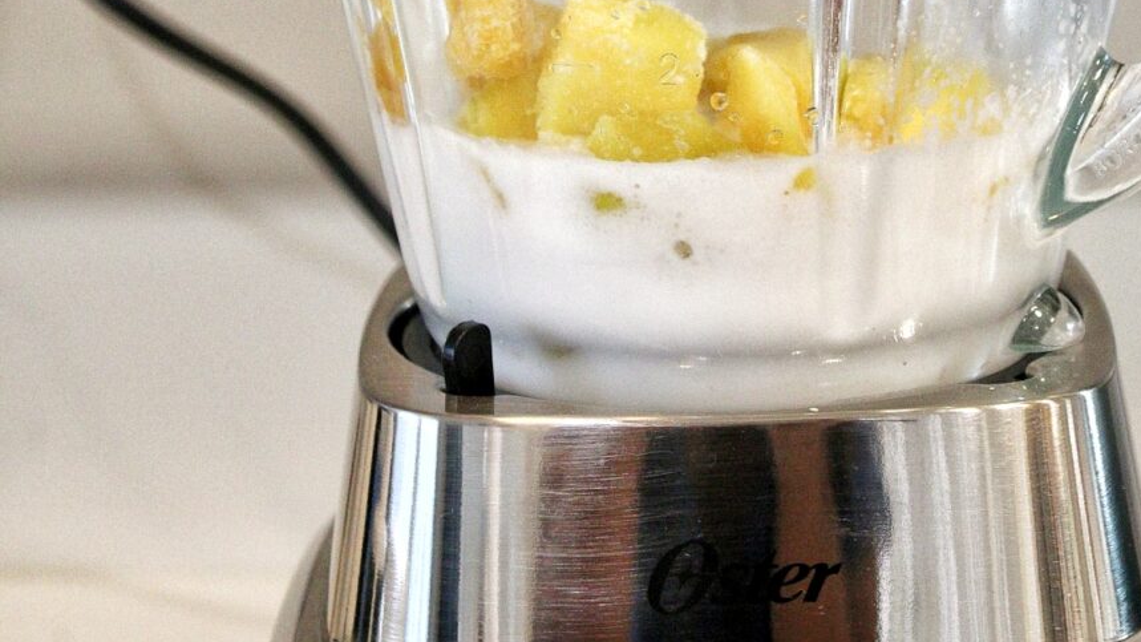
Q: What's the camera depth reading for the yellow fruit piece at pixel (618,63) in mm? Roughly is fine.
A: 530mm
